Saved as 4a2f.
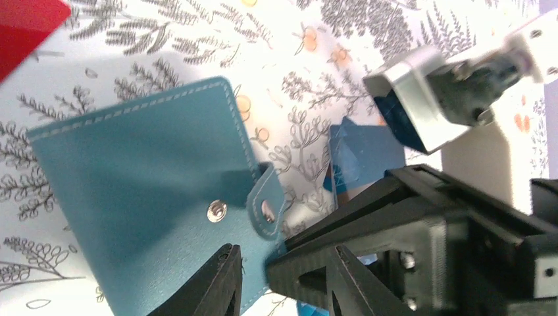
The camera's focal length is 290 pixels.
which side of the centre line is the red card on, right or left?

Left

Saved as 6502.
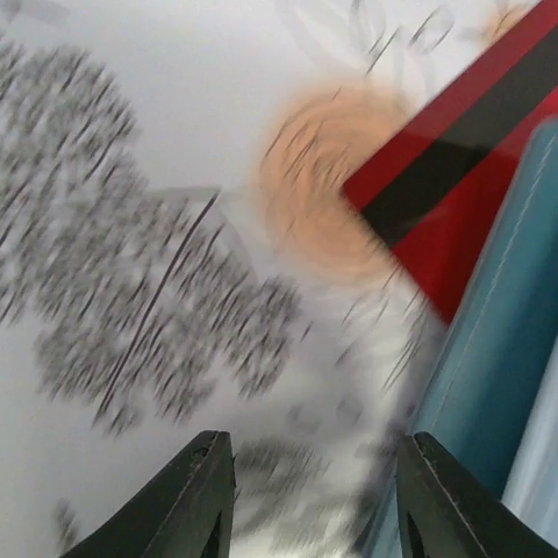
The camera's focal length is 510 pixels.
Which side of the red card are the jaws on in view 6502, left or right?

Left

